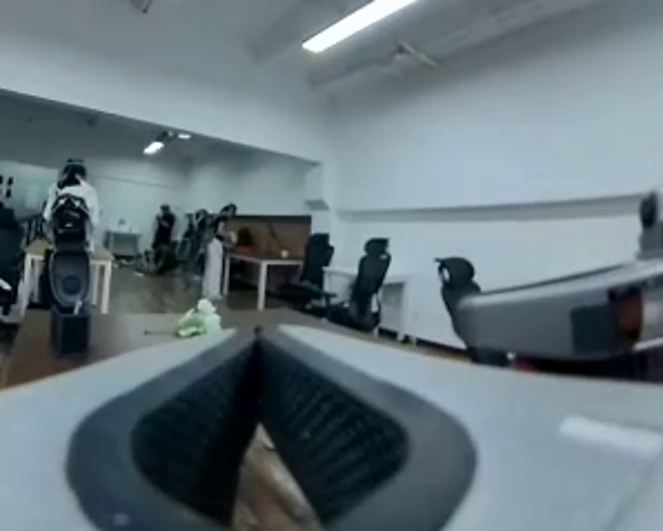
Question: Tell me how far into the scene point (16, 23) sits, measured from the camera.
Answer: That's 1.71 meters.

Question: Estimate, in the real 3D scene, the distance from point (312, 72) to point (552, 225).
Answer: My estimate is 3.60 meters.

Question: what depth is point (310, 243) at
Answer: Close to 4.98 meters.

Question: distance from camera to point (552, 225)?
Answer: I'd estimate 3.14 meters.

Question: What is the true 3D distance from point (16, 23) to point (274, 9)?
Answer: Around 2.85 meters.

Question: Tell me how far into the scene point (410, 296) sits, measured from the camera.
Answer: Close to 4.26 meters.

